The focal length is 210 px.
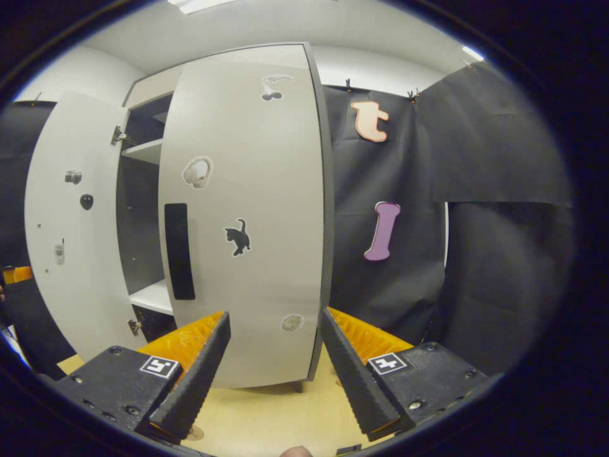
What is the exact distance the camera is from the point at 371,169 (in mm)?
858

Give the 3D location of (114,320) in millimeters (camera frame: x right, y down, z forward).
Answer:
(-482, 278, 300)

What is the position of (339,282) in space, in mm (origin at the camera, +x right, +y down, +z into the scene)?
(167, 282, 905)

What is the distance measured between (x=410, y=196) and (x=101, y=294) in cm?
119.7

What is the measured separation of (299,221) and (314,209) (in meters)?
0.034

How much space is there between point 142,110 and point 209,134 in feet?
1.131

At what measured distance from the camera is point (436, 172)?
79.7 cm

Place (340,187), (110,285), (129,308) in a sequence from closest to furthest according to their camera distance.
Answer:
1. (110,285)
2. (129,308)
3. (340,187)

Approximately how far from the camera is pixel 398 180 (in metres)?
0.845

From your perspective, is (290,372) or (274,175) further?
(290,372)

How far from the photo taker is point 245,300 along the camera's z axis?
0.344 m

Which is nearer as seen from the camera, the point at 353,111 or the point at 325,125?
the point at 325,125

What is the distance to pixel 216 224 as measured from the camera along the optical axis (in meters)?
0.319

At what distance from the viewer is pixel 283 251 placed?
1.129 feet

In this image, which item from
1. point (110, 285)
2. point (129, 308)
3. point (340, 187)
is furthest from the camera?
point (340, 187)

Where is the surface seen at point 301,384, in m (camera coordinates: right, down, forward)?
(0.021, 0.610, 0.507)

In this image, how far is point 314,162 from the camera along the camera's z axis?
334 mm

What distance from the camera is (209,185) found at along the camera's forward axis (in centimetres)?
30.8

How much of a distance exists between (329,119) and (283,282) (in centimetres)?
87.8

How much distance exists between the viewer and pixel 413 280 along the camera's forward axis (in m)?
0.891

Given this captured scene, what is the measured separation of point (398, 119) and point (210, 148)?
98.3 cm

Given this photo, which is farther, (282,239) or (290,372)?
(290,372)

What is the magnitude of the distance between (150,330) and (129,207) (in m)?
0.466
